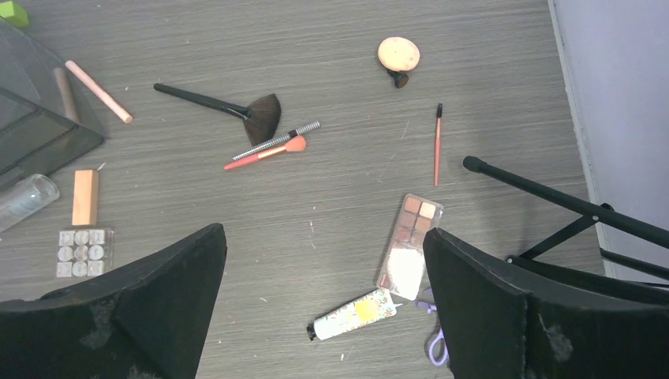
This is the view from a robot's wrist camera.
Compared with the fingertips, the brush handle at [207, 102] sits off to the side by 17 centimeters to the left.
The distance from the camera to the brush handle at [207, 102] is 48 centimeters.
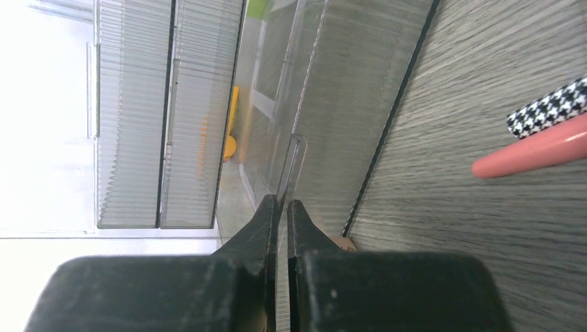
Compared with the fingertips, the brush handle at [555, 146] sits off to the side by 7 centimeters to the right.
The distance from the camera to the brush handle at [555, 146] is 8 centimeters.
